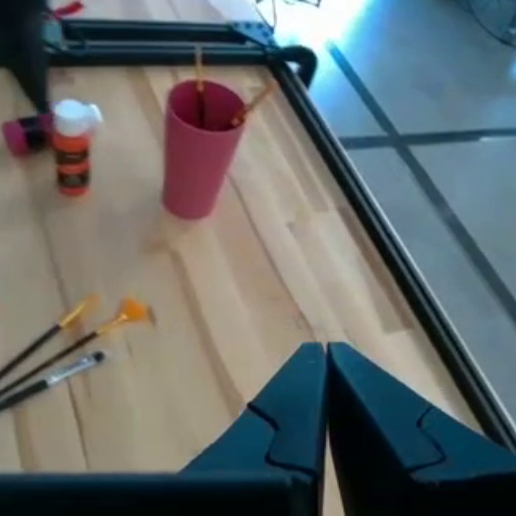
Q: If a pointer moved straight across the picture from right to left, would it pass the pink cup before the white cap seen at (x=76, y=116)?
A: Yes
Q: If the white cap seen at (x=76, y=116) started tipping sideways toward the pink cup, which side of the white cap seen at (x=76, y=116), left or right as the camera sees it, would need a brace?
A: Right
